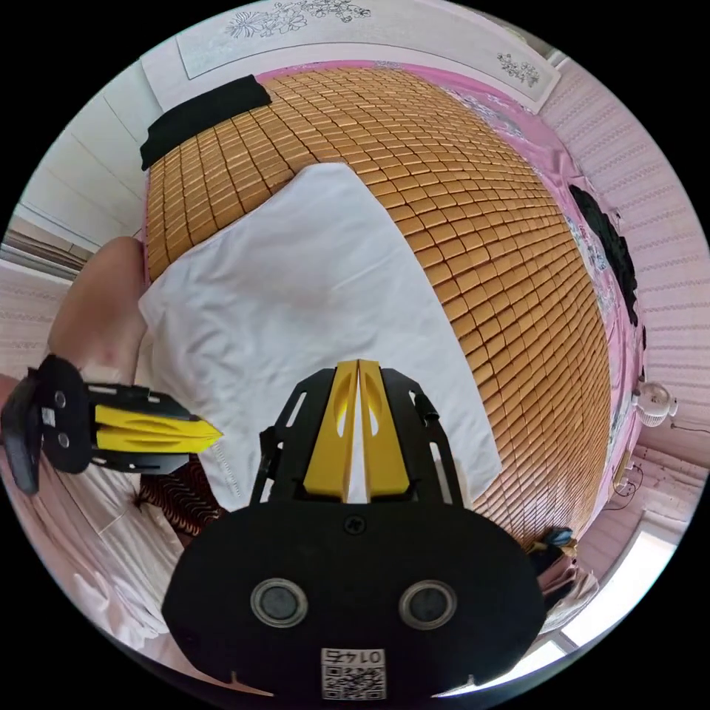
1. For the point at <512, 211> and the point at <347, 194>, whose distance to the camera is larger?
The point at <512, 211>
2. Compared with the point at <524, 352>, is the point at <220, 231> farther from the camera?
No
3. Taking depth into account, what's the distance between the point at <347, 194> and the point at <524, 352> in inches?
13.2 inches
